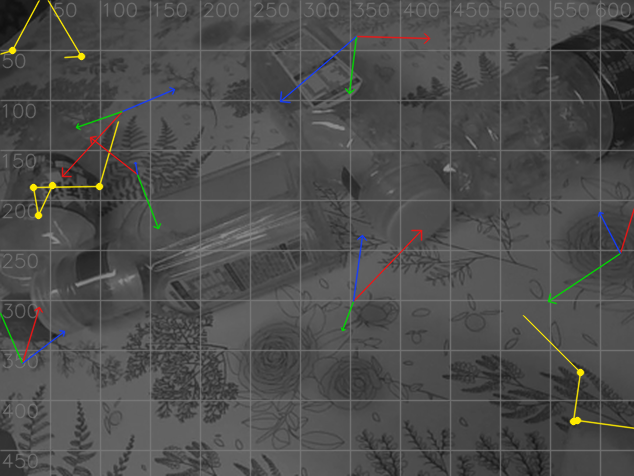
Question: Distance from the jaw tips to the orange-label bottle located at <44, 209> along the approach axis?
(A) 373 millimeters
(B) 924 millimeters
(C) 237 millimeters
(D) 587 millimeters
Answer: C

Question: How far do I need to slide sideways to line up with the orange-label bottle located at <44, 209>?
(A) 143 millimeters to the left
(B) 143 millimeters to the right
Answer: A

